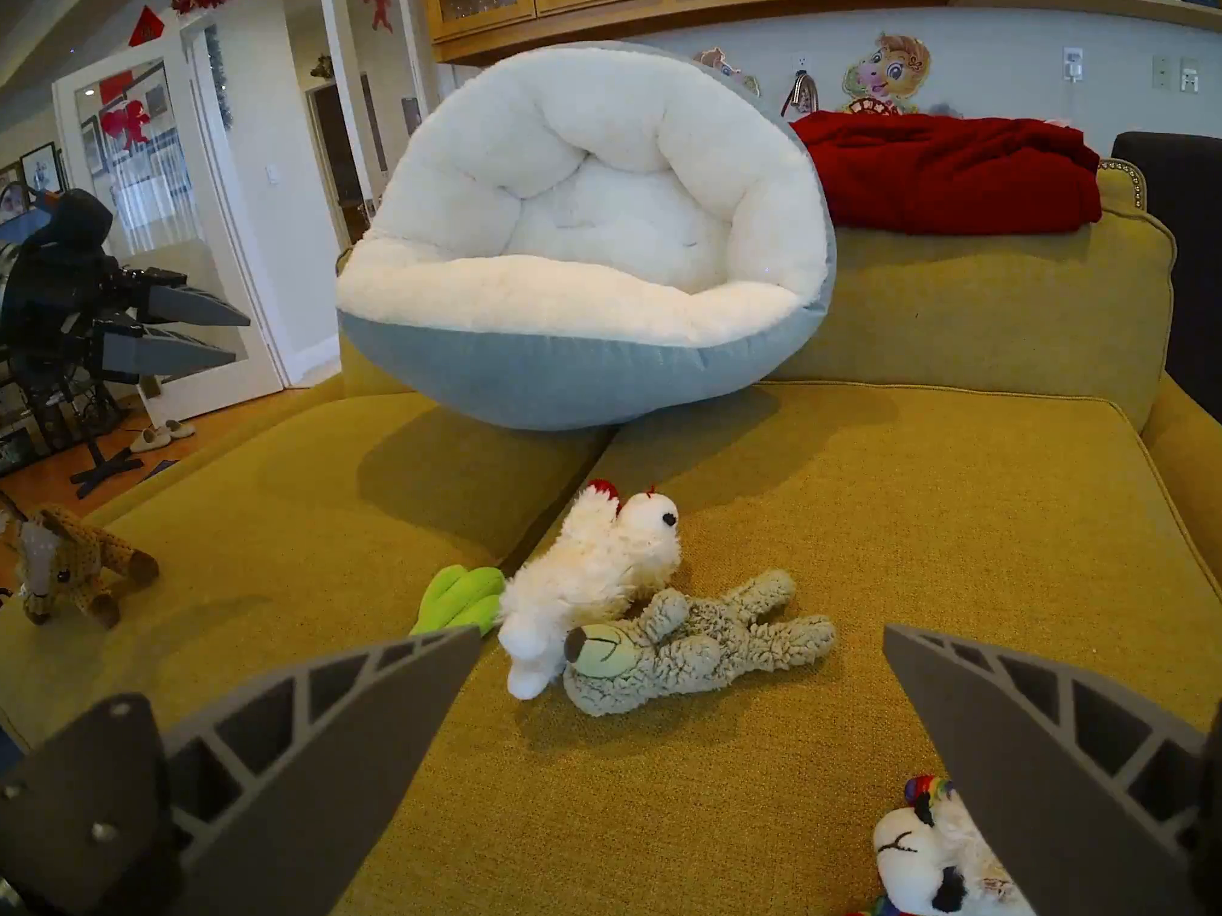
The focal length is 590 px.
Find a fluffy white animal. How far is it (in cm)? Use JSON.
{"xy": [614, 553], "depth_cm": 37.1}
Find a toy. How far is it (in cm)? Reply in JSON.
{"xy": [689, 645], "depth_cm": 31.0}
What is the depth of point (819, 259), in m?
0.56
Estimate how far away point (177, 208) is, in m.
2.64
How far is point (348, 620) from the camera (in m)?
0.42
